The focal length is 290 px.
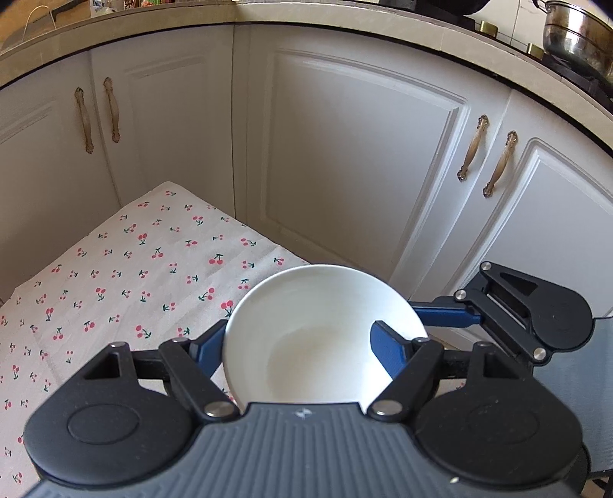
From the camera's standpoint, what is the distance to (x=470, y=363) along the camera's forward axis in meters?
0.082

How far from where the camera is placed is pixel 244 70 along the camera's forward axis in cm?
60.2

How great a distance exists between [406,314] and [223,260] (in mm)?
202

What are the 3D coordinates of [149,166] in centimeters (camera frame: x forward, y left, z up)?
(57.6, 36.1, 21.3)

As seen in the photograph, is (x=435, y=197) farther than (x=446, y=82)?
Yes

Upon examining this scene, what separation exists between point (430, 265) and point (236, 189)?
63.9cm

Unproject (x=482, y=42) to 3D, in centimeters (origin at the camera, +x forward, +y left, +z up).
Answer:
(26.9, -26.6, 32.0)

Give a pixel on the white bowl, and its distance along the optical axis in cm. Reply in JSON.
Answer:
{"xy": [307, 337], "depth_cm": 16.0}

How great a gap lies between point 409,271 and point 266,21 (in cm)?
70.0

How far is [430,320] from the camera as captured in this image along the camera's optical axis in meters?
0.155

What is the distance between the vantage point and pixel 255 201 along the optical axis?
0.893 meters

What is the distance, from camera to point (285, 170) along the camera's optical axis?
0.743 m

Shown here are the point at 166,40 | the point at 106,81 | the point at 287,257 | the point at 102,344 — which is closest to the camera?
the point at 102,344

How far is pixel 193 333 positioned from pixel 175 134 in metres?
0.551

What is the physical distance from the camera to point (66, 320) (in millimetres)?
217

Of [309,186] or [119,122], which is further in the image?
[309,186]

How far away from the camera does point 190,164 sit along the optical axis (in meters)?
0.691

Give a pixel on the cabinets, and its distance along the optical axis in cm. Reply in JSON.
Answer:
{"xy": [345, 161], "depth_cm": 62.0}

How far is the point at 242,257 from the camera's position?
0.981 feet
